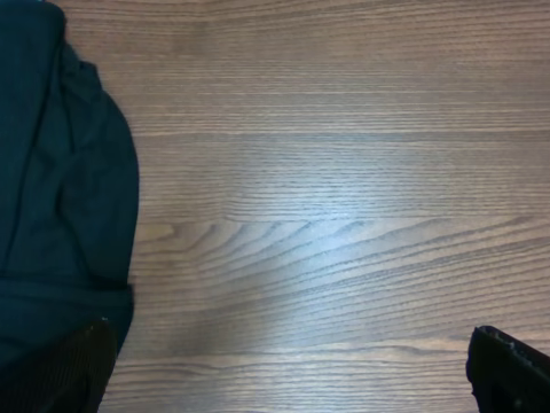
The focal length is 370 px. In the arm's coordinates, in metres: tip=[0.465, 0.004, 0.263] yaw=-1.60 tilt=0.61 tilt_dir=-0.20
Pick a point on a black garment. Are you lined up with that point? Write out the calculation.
Black garment: at (31, 158)
Where the gripper would land, going straight down: (257, 280)
Offset right in the image ≈ -0.198 m
Offset up in the image ≈ 0.102 m
Image right, in the arm's axes = (cos(yaw), sin(yaw)) = (cos(-1.60), sin(-1.60)) = (-0.029, -1.000)
Image up, in the arm's axes = (-sin(yaw), cos(yaw)) = (1.000, -0.029)
Move = offset right × image right + offset up × image up = -0.198 × (-0.029, -1.000) + 0.102 × (1.000, -0.029) = (0.108, 0.195) m
Goal = tip + move = (0.465, 0.004) + (0.108, 0.195) = (0.573, 0.199) m
Distance to move = √(0.108² + 0.195²) = 0.223 m
Lined up (within 0.02 m)? 0.223 ≥ 0.02, so no
